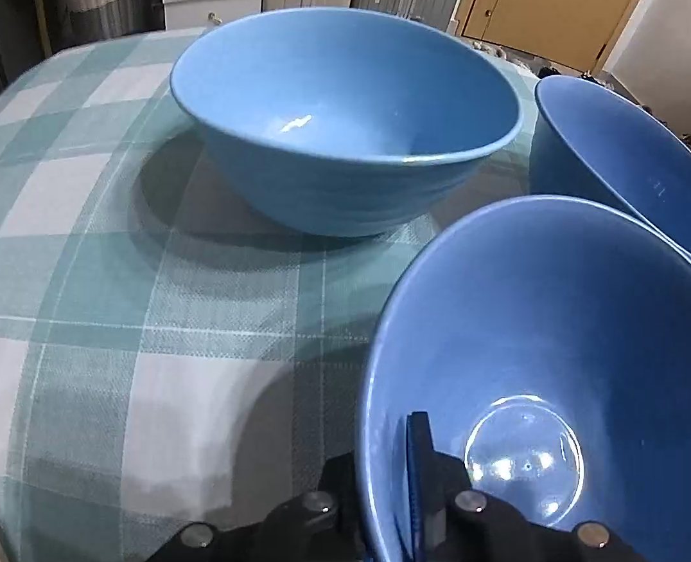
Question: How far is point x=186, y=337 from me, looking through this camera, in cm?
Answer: About 17.5 centimeters

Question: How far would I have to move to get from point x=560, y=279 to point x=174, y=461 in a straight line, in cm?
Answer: About 17.8 centimeters

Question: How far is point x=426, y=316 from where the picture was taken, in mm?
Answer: About 114 millimeters

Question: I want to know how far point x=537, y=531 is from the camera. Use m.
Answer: About 0.062 meters

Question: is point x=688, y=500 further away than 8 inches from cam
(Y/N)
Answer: N

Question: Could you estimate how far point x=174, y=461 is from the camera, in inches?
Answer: About 5.6 inches

